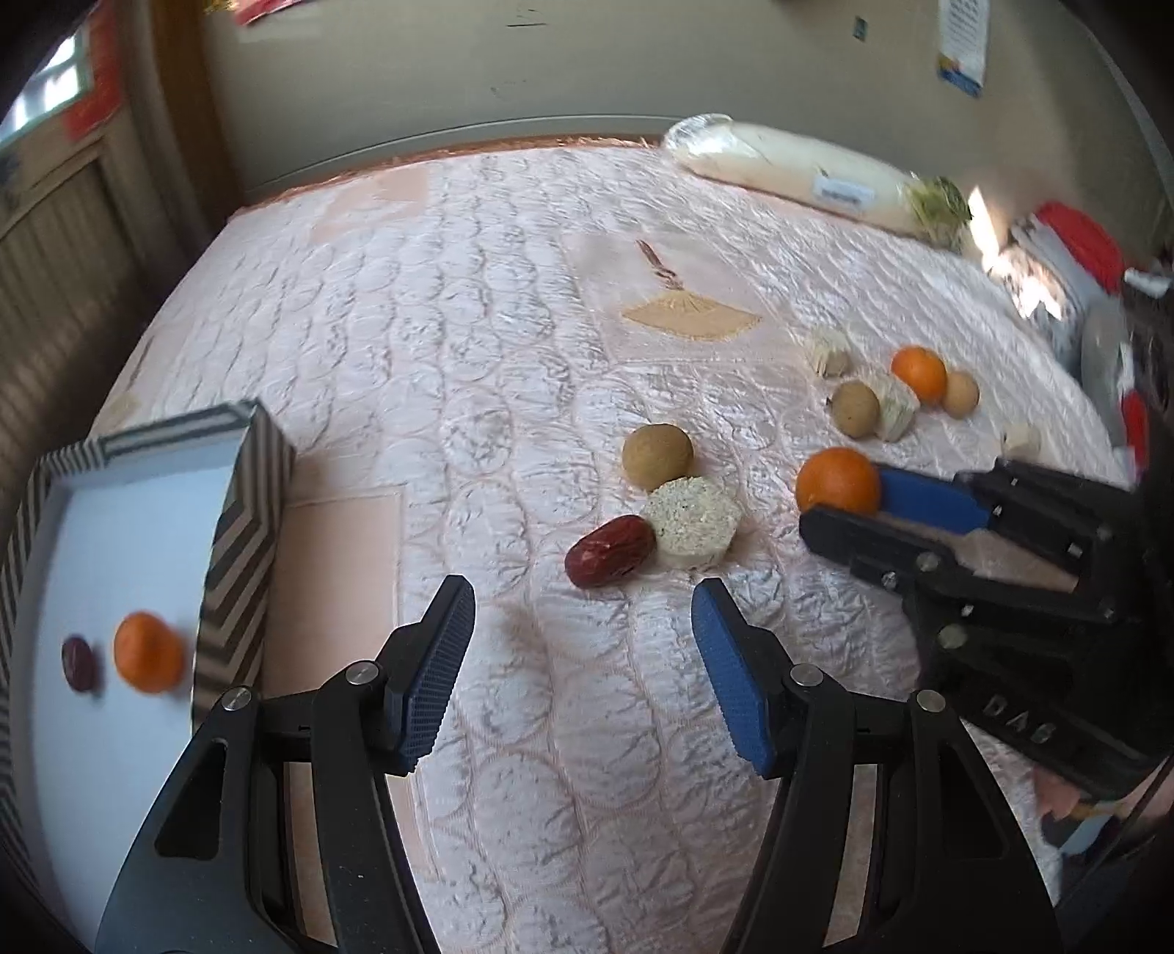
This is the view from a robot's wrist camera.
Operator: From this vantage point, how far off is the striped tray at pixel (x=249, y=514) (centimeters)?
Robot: 12.8 centimeters
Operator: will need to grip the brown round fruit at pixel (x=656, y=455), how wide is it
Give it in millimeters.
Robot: 27 millimeters
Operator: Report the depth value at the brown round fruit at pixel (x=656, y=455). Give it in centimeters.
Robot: 15.0 centimeters
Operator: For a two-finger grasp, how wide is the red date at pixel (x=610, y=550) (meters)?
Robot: 0.018 meters
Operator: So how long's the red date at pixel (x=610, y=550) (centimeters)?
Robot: 3.0 centimeters
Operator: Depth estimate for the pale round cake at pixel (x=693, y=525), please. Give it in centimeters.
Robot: 13.8 centimeters
